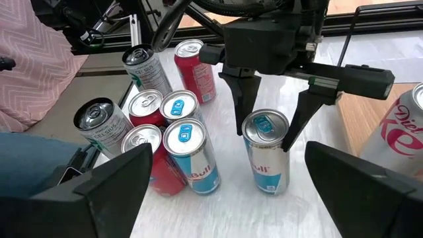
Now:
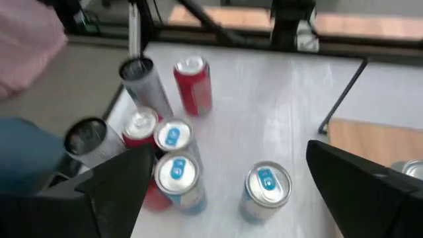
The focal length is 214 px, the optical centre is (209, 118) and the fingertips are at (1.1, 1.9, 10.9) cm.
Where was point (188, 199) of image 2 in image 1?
[199, 166]
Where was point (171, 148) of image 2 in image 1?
[177, 117]
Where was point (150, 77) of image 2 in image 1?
[151, 62]
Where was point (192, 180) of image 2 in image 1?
[200, 141]
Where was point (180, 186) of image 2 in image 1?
[188, 147]
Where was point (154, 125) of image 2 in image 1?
[159, 104]
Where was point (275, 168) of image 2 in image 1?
[270, 113]
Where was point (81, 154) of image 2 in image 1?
[89, 129]
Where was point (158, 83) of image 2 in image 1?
[160, 68]
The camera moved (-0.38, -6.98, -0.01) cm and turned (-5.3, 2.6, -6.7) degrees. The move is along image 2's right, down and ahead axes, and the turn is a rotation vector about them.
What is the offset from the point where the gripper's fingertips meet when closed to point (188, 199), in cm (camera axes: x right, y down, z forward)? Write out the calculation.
In image 1: (199, 166)
Lens distortion: small
Without the rotation = (199, 166) rotated by (5.3, -2.6, 6.7) degrees = (185, 144)
Parallax in y = 144 − 199 = -55 px
Pixels from centre = 144 − 118 = 26 px
Depth = (focal length × move down − pixels from centre × move ahead) / parallax = (214 × (-6.98) − 26 × (-0.01)) / (-55) = (-1493.72 − (-0.26)) / (-55) = -1493.46 / (-55) = 27.2 cm
Right of the camera = (x − centre x) × depth / focal length = (188 − 209) × 27.2 / 214 = -2.7 cm
Down from the camera = (y − centre y) × depth / focal length = (199 − 118) × 27.2 / 214 = 10.3 cm
Offset = (right, down, depth) − fingertips = (-2.7, 10.3, 27.2) − (1.1, 1.9, 10.9) = (-3.8, 8.4, 16.3) cm
Would the fingertips close on that exact spot? no
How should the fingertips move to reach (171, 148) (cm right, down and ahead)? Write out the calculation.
In image 1: (177, 117)
Lens distortion: small
Without the rotation = (177, 117) rotated by (5.3, -2.6, 6.7) degrees = (168, 93)
Parallax in y = 93 − 148 = -55 px
Pixels from centre = 93 − 118 = -25 px
Depth = (focal length × move down − pixels from centre × move ahead) / parallax = (214 × (-6.98) − (-25) × (-0.01)) / (-55) = (-1493.72 − 0.25) / (-55) = -1493.97 / (-55) = 27.2 cm
Right of the camera = (x − centre x) × depth / focal length = (171 − 209) × 27.2 / 214 = -4.8 cm
Down from the camera = (y − centre y) × depth / focal length = (148 − 118) × 27.2 / 214 = 3.8 cm
Offset = (right, down, depth) − fingertips = (-4.8, 3.8, 27.2) − (1.1, 1.9, 10.9) = (-5.9, 1.9, 16.3) cm
Would the fingertips close on that exact spot? no
